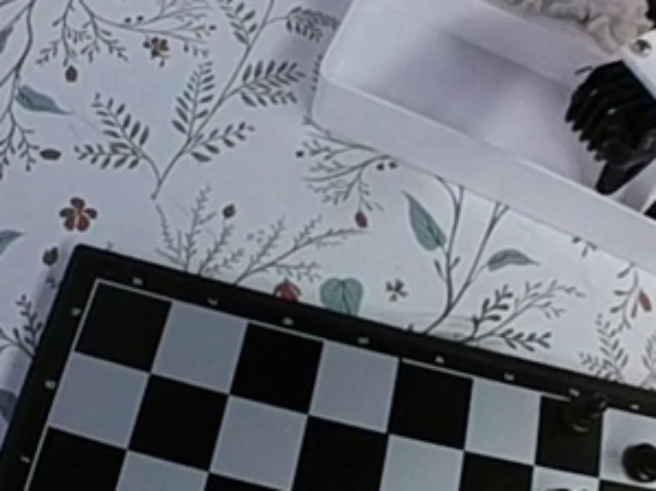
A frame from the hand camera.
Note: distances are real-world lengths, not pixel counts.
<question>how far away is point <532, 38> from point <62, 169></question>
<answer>26.8 cm</answer>
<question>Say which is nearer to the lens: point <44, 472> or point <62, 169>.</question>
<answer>point <44, 472></answer>
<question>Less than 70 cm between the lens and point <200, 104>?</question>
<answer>yes</answer>
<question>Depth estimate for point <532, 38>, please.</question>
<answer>41.2 cm</answer>
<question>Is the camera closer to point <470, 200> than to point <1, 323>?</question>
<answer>no</answer>
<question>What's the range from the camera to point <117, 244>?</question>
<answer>32.0 cm</answer>
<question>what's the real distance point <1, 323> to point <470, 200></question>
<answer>22.7 cm</answer>
